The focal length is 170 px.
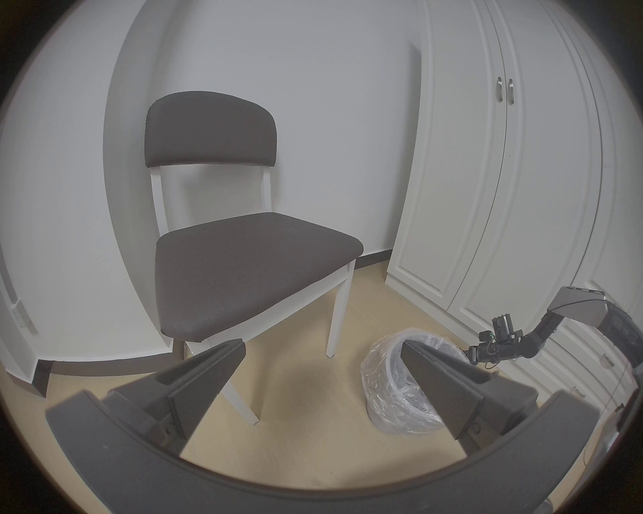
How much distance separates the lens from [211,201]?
0.546m

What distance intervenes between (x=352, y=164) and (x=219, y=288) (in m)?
0.834

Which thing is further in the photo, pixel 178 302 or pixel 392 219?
pixel 392 219

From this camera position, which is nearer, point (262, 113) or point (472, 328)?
point (262, 113)

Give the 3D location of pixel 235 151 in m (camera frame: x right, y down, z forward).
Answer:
(-0.243, -0.301, 0.408)

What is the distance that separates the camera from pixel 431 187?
661 mm

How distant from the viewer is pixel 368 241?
112.0 centimetres

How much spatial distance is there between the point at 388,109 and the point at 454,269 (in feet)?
2.966

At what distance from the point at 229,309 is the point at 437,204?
0.836 m

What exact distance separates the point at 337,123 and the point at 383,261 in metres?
0.997

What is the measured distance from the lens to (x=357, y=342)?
0.644 m

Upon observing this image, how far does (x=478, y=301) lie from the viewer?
559mm

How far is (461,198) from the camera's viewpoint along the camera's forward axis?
56.2 centimetres

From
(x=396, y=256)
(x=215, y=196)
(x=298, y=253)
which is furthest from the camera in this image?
(x=396, y=256)

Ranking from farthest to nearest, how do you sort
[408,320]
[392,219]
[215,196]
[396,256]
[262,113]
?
[392,219], [396,256], [408,320], [215,196], [262,113]

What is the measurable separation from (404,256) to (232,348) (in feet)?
3.055

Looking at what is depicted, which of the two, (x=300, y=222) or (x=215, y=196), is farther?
(x=215, y=196)

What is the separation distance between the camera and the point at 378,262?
4.223 ft

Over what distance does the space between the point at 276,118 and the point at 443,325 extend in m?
1.178

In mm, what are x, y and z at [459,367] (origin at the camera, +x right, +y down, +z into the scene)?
(53, 43, 49)

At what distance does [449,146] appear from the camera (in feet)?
1.773

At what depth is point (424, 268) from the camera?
2.551 ft

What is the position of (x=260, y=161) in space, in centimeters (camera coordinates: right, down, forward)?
(-19.5, -30.4, 48.1)
